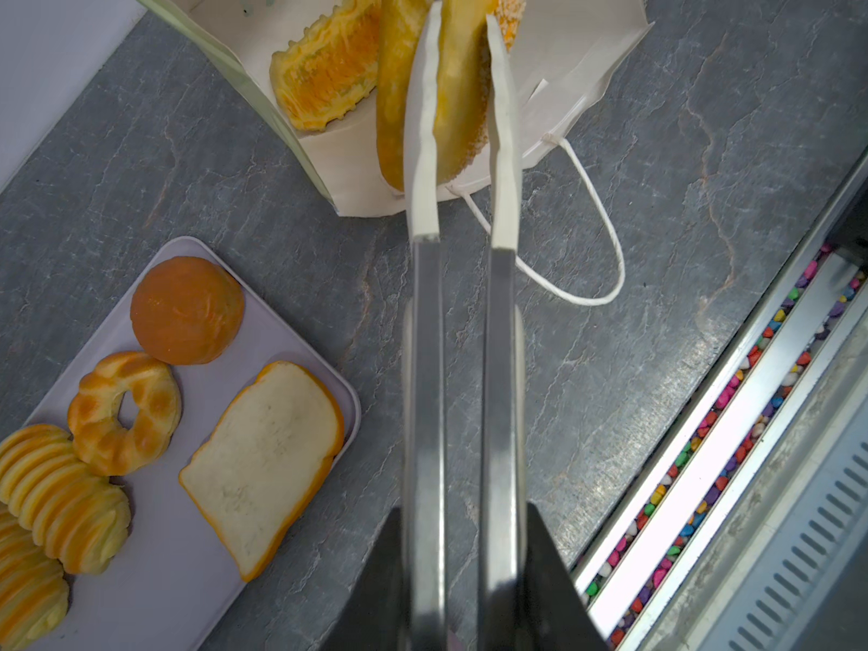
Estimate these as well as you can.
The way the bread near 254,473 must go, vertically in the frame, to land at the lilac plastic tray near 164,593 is down.
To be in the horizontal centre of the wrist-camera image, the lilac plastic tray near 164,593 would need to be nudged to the right.
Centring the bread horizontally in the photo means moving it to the right.
